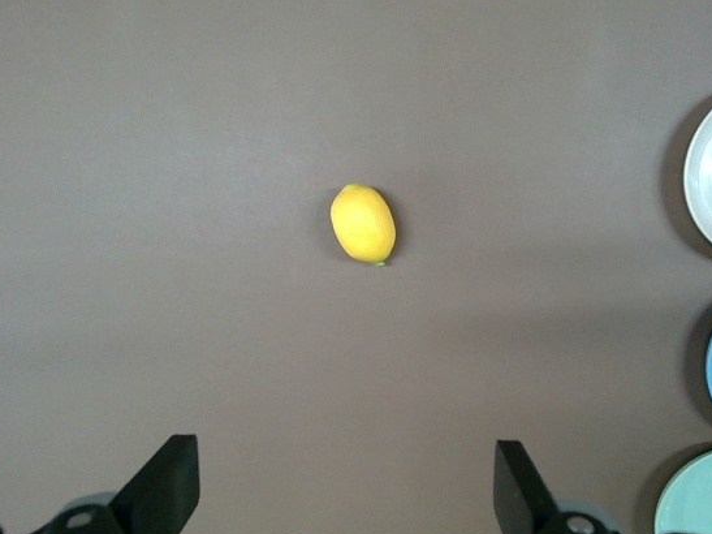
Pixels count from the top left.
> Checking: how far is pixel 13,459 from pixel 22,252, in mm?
roughly 264 millimeters
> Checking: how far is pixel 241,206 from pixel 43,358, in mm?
roughly 312 millimeters
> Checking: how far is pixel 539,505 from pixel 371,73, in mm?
roughly 519 millimeters
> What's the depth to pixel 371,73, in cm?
It's 55.6 centimeters away.
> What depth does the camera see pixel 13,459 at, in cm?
Roughly 64.8 centimeters.
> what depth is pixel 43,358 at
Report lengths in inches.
24.7 inches from the camera.
